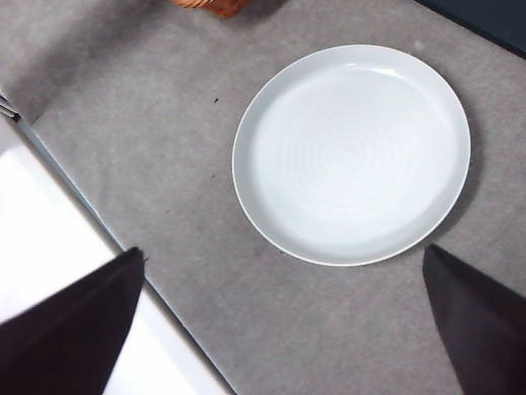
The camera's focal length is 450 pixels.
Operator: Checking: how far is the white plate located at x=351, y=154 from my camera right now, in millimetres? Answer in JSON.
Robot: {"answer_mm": 367}
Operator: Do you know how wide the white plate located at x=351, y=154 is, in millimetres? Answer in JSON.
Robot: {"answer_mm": 185}
